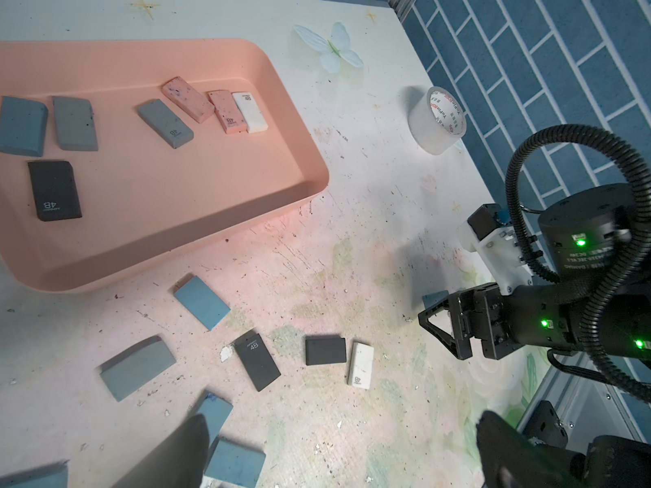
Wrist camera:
Question: Where should a highlight box go to cover the dark eraser at (57, 204), left or right?
Answer: Left

Question: If I rotate the picture 270 degrees clockwise, is the gripper below or above the blue eraser at (22, 124)?
Answer: Above

Question: With the gripper at the image centre, which of its sides is less likely to bump the salmon-pink storage box at (162, 199), left or right?
Answer: Right

Question: If the arm reached for the image centre instead of the blue eraser at (22, 124), which way would it need to shift to reach the blue eraser at (22, 124), left or right?
Answer: Left

